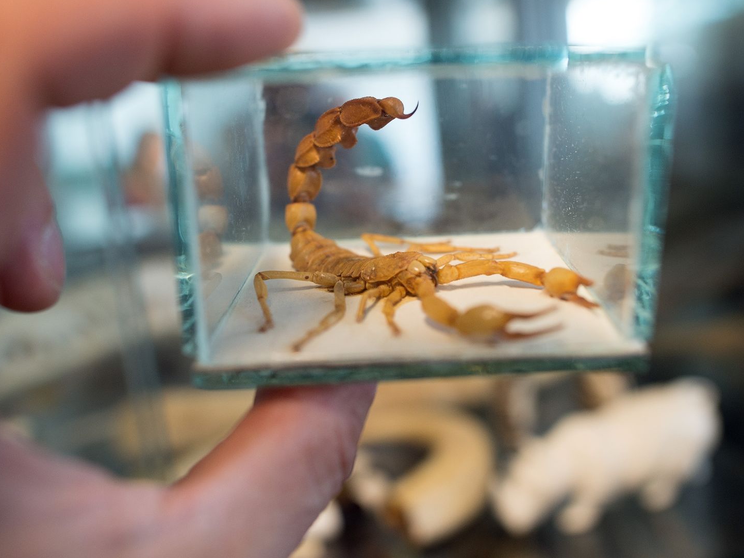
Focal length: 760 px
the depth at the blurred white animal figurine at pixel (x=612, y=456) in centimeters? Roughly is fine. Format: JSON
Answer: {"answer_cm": 25}
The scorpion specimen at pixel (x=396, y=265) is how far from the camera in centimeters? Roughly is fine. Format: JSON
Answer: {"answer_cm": 11}
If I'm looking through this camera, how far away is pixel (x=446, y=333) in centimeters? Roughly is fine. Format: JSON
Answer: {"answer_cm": 10}
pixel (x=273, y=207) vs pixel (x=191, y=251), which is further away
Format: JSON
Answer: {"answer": "pixel (x=273, y=207)"}
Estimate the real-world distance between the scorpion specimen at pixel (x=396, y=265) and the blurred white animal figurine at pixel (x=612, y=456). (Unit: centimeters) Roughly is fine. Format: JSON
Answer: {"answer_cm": 17}
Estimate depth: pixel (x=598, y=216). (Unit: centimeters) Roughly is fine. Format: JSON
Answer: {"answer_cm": 12}
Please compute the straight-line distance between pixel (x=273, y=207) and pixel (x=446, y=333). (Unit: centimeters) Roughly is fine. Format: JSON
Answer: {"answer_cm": 4}
